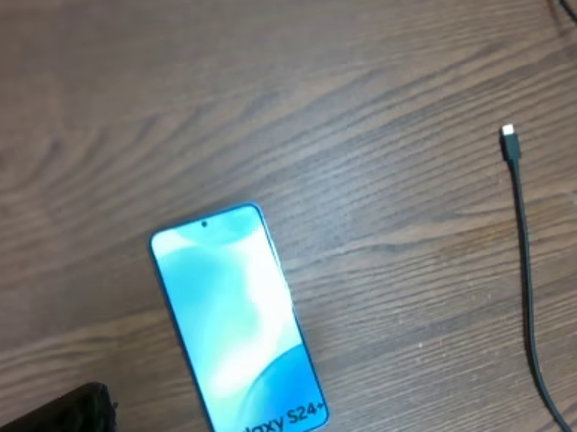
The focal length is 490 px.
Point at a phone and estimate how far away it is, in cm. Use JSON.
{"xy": [213, 252], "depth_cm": 31.8}
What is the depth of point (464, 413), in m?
0.352
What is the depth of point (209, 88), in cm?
33.5
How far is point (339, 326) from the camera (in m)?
0.339
